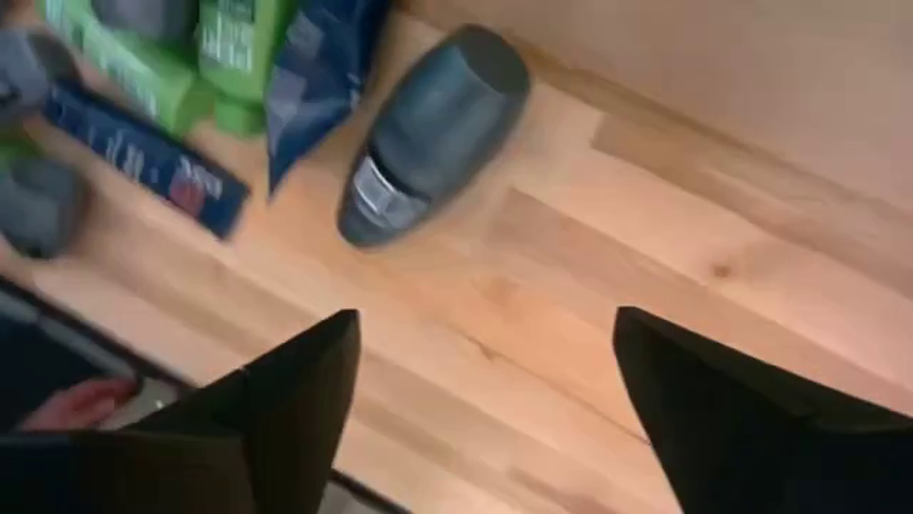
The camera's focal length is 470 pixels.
Question: Before I pick it up, is the dark grey roll-on wider than 0.65 in? Write 1 for yes and 0 for no.
Answer: 1

Question: I'd like the distance from the camera to the dark tube.
Answer: 9.3 in.

Question: Can you tell how far the dark grey roll-on is from the camera?
Answer: 6.2 in.

